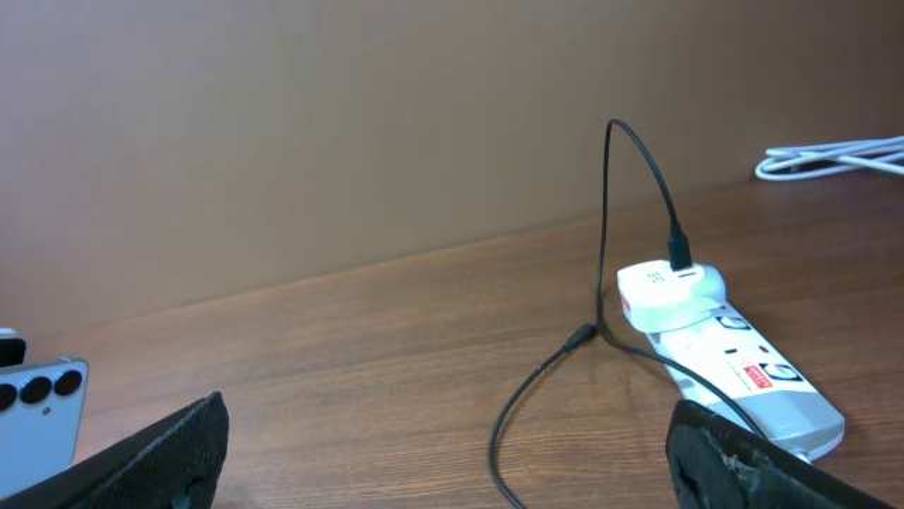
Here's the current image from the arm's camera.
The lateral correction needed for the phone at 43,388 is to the left.
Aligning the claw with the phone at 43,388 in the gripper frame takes 21.6 cm left and 9.4 cm down.
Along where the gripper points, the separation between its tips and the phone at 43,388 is 11.6 cm.
